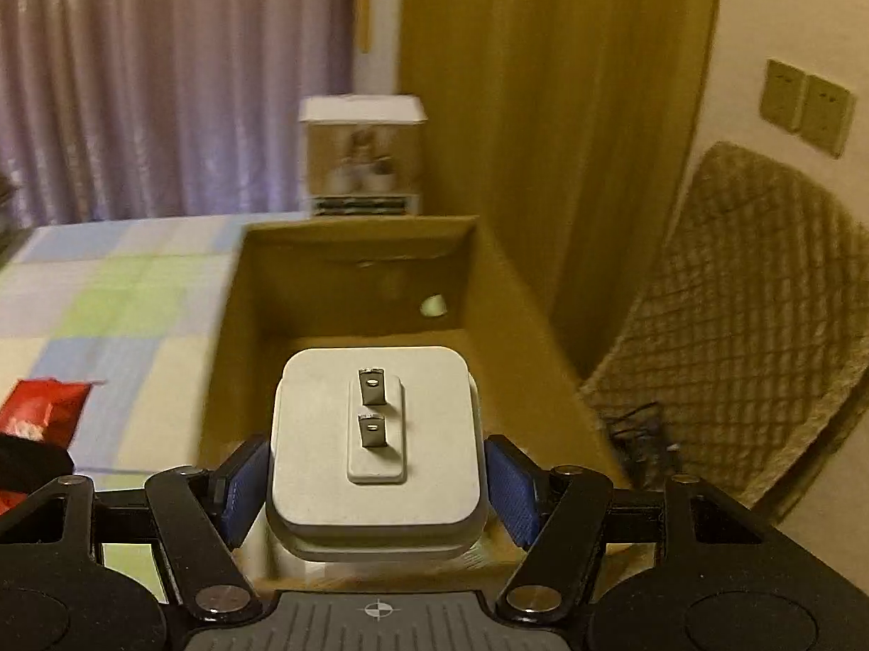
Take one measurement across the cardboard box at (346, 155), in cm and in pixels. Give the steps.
True size ≈ 12.7 cm
Opposite edges: (305, 155), (421, 155)
Apparent size = 421 - 305 = 116 px
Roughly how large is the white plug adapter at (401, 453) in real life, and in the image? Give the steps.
True size ≈ 5.1 cm
Opposite edges: (271, 456), (482, 452)
Apparent size = sqrt((482 - 271)^2 + (456 - 452)^2) = 211 px
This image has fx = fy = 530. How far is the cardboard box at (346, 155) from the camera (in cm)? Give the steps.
Depth = focal length * true size / apparent size = 530 * 12.7 / 116 = 58.0 cm
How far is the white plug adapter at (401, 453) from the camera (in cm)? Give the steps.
Depth = focal length * true size / apparent size = 530 * 5.1 / 211 = 12.8 cm
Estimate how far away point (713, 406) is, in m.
0.62
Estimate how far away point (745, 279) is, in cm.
57.5
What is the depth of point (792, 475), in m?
0.51
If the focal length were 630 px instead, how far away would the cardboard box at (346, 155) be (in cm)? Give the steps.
Depth = focal length * true size / apparent size = 630 * 12.7 / 116 = 69.0 cm
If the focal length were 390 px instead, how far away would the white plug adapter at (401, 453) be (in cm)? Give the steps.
Depth = focal length * true size / apparent size = 390 * 5.1 / 211 = 9.4 cm
